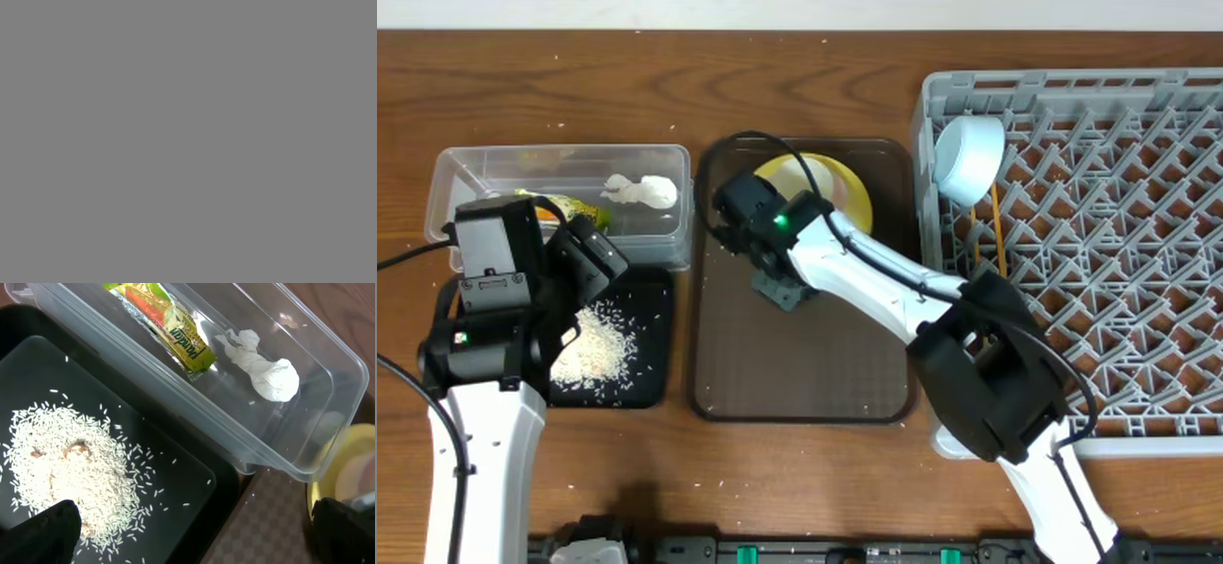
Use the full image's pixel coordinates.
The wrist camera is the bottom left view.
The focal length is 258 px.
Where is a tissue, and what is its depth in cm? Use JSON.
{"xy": [264, 370], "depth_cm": 28.3}
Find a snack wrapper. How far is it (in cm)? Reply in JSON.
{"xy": [165, 326], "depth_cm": 27.8}
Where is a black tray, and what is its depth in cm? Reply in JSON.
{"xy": [178, 509], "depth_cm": 27.6}
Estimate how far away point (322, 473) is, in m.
0.211
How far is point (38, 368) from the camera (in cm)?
25.3
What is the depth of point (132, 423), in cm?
27.2
